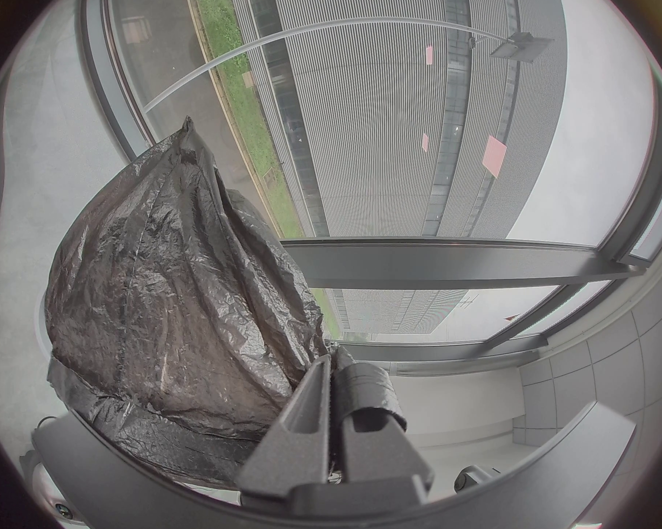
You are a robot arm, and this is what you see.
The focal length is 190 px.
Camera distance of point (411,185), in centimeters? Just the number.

50.8

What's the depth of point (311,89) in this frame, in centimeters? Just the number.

31.5

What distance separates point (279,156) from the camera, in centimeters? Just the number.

47.7

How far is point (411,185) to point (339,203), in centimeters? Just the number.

22.3

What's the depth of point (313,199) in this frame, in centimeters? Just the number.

56.6

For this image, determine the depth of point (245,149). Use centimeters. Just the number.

45.9

